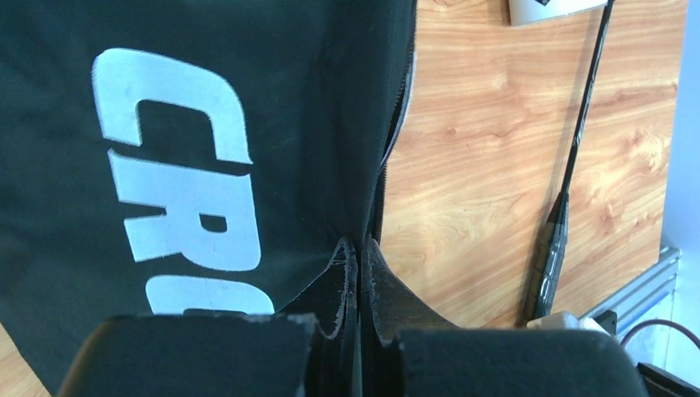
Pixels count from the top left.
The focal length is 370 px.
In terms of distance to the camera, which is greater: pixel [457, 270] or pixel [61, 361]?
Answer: Farther: pixel [457, 270]
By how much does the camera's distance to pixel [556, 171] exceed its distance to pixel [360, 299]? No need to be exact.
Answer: My estimate is 0.28 m.
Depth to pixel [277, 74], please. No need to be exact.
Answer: Close to 0.21 m.
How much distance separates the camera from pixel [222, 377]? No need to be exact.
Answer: It's 0.03 m away.
